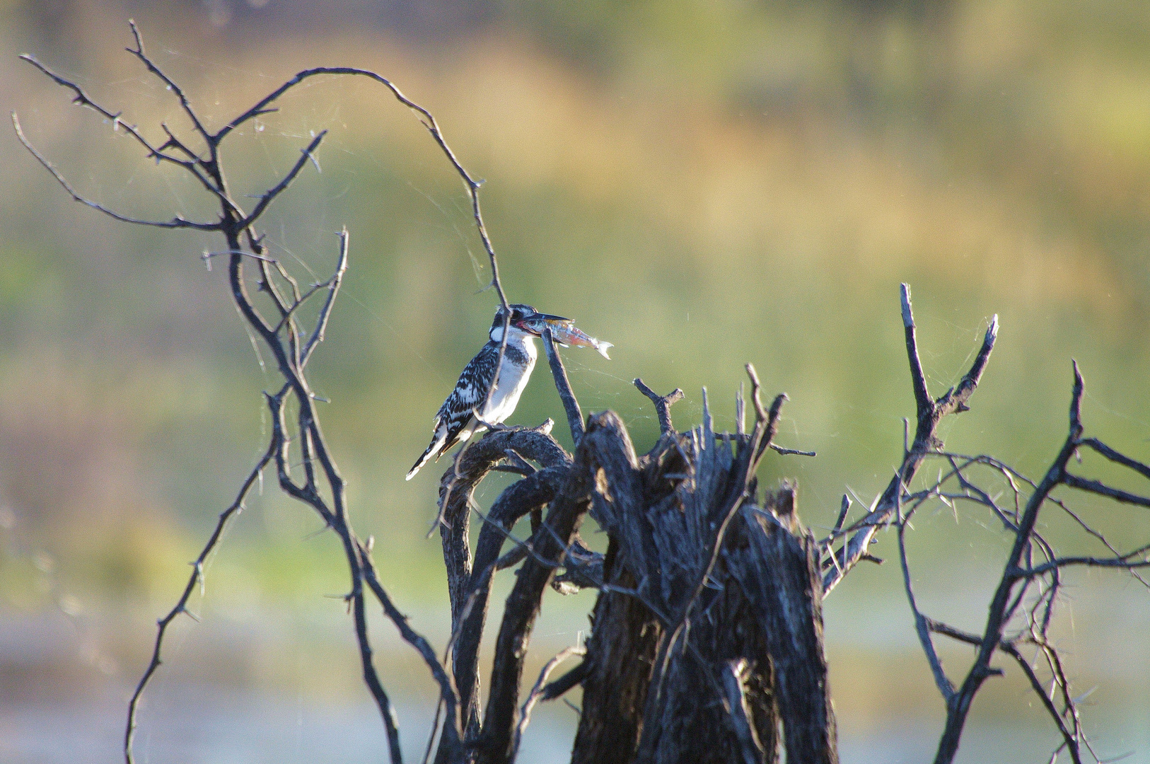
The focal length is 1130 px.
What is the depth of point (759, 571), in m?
0.720
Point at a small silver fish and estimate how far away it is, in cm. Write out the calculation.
Position in the image: (576, 337)
Edges: (541, 322), (610, 356)
Span in the image = √((610 − 541)² + (356 − 322)²) = 77 px
Real span ≈ 8.4 cm
Distance = focal length × real span ÷ span in the image = 1130 × 8.4 ÷ 77 = 123.3 cm
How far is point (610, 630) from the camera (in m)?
0.759
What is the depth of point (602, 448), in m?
0.755
